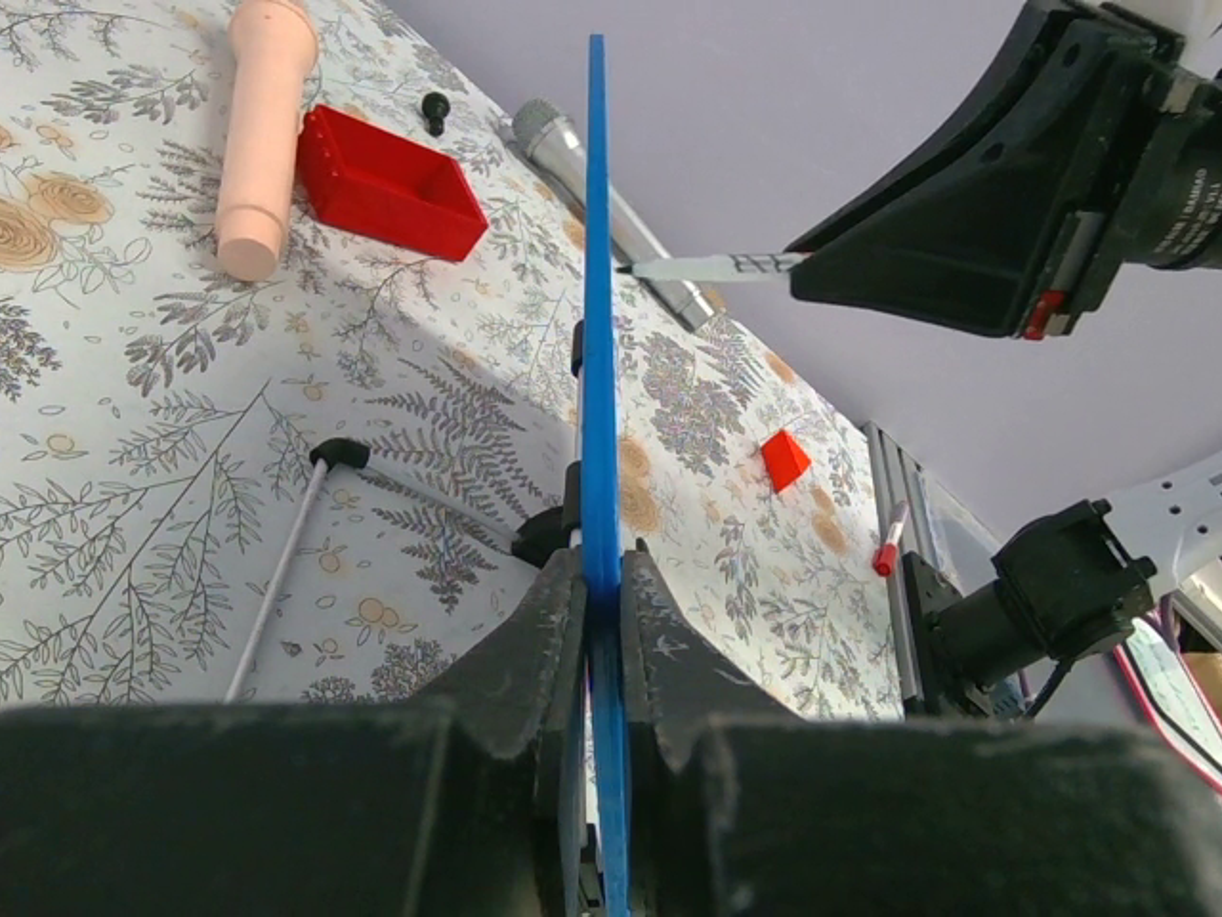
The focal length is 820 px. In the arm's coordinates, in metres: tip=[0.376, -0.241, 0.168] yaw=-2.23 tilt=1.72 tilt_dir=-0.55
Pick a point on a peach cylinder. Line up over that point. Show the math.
Peach cylinder: pixel (273, 37)
Going straight down, the gripper lands at: (263, 880)
Gap right in the picture ~ -0.151 m
Gap up in the picture ~ 0.399 m
Picture right, in the arm's axes = (cos(yaw), sin(yaw)) = (cos(-2.23), sin(-2.23)) = (-0.612, -0.790)
Picture up, in the arm's axes = (-sin(yaw), cos(yaw)) = (0.790, -0.612)
Move = gap right * picture right + gap up * picture up = -0.151 * (-0.612, -0.790) + 0.399 * (0.790, -0.612) = (0.408, -0.125) m
Goal = tip + move = (0.376, -0.241) + (0.408, -0.125) = (0.784, -0.366) m
Distance to move = sqrt(0.408**2 + (-0.125)**2) = 0.427 m
Lined up already (within 0.02 m)? 0.427 >= 0.02, so no
